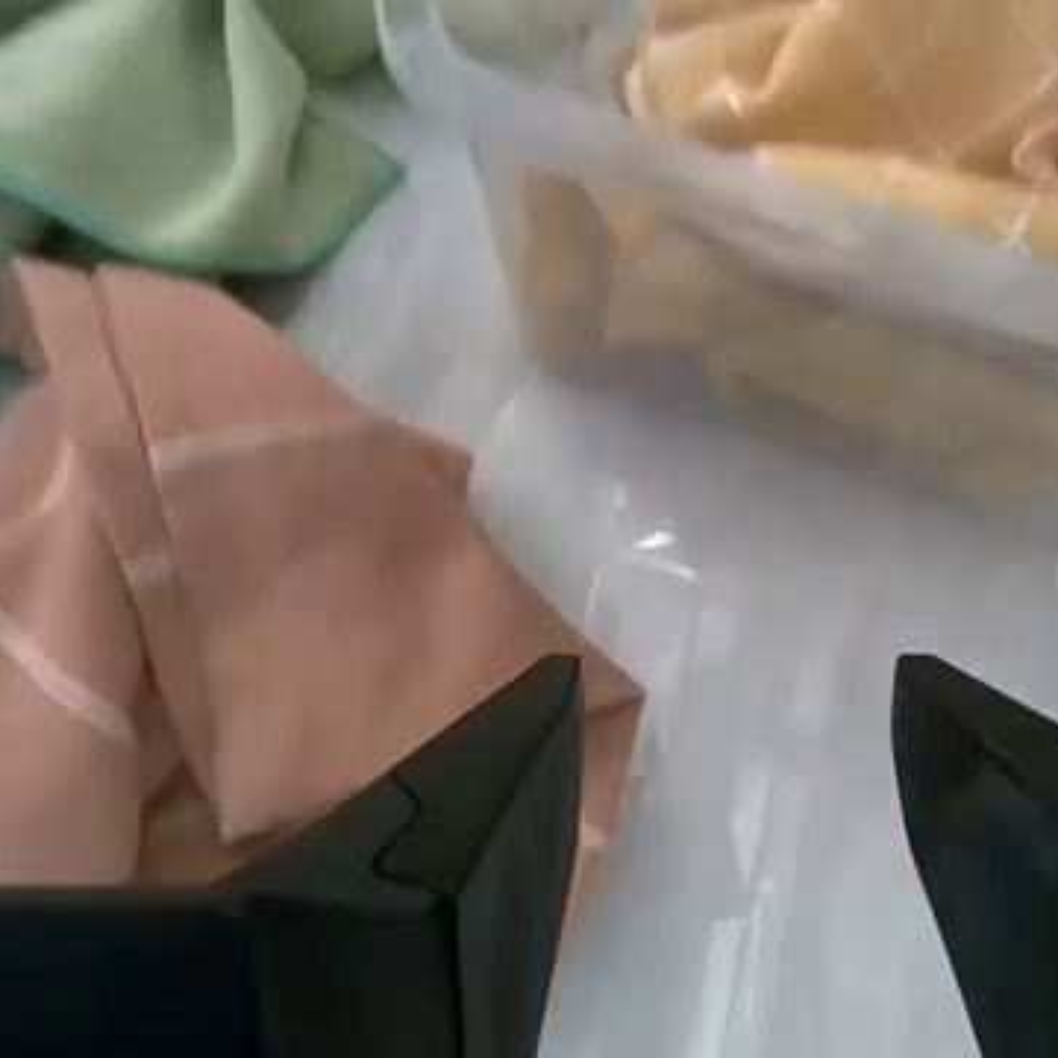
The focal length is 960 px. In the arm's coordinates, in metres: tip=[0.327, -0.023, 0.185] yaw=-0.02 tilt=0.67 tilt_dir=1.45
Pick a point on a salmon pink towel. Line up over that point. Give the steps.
Salmon pink towel: at (160, 592)
Going straight down, the gripper lands at: (646, 794)
Offset right in the image ≈ -0.130 m
Offset up in the image ≈ 0.046 m
Image right, in the arm's axes = (cos(yaw), sin(yaw)) = (cos(-0.02), sin(-0.02)) = (1.000, -0.020)
Image up, in the arm's axes = (-sin(yaw), cos(yaw)) = (0.020, 1.000)
Move = offset right × image right + offset up × image up = -0.130 × (1.000, -0.020) + 0.046 × (0.020, 1.000) = (-0.129, 0.049) m
New position = tip + move = (0.327, -0.023) + (-0.129, 0.049) = (0.198, 0.026) m
Distance to move = √((-0.129)² + 0.049²) = 0.138 m
Already lined up (within 0.02 m)? 0.138 ≥ 0.02, so no
